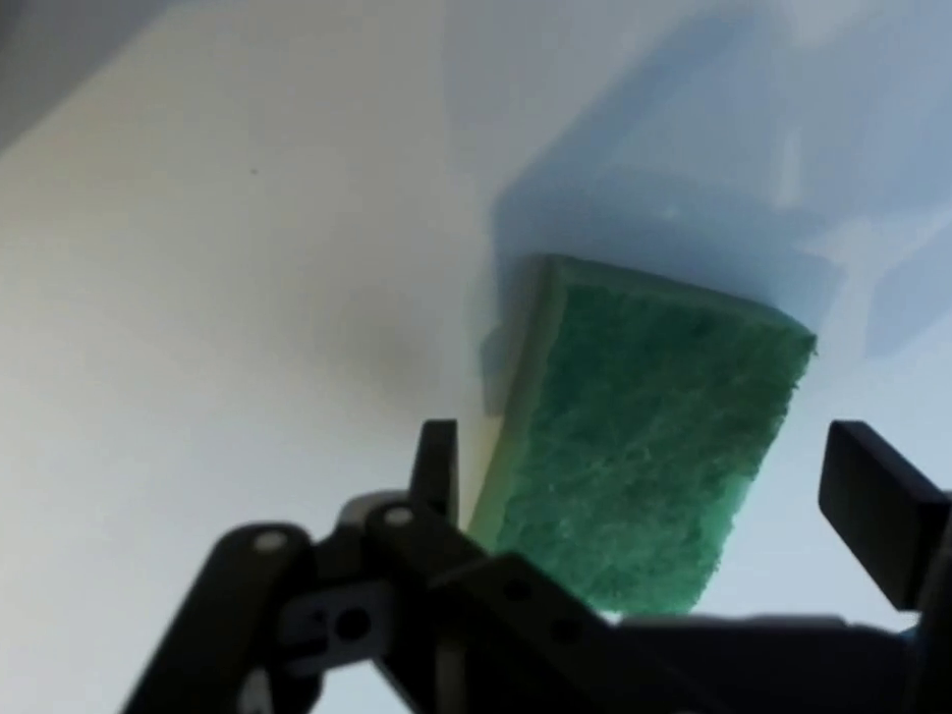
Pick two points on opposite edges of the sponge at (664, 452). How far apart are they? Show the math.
Actual span: about 6.2 cm
Opposite edges: (506, 408), (754, 478)
Span in the image = sqrt((754 - 506)^2 + (478 - 408)^2) = 258 px
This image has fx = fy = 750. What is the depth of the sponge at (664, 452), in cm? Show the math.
Distance from the camera = focal length * actual span / span in the image = 750 * 6.2 / 258 = 18.0 cm
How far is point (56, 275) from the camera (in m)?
0.15
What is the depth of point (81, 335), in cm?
15.7
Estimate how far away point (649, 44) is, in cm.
15.3
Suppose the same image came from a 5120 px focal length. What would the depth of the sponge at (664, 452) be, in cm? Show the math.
Distance from the camera = focal length * actual span / span in the image = 5120 * 6.2 / 258 = 123.0 cm
